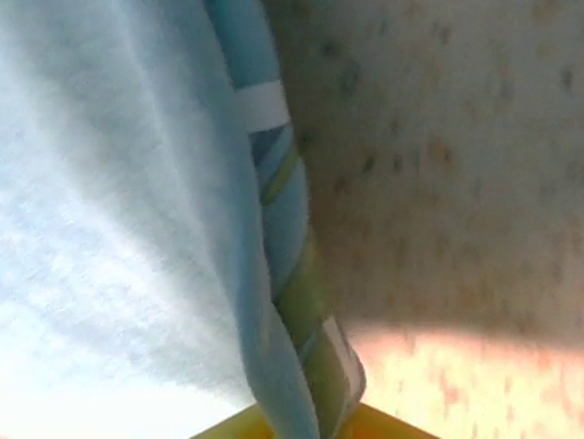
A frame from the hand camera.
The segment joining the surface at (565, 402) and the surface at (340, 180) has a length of 1.8 inches.
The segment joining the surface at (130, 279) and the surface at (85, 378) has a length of 1.6 inches.
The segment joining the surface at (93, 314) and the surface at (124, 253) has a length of 0.9 inches.
